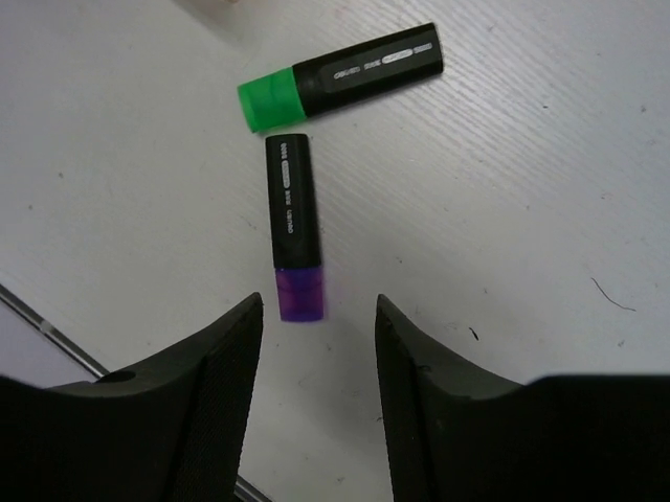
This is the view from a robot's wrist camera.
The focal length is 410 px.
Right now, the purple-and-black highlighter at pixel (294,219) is 84 millimeters from the gripper tips.
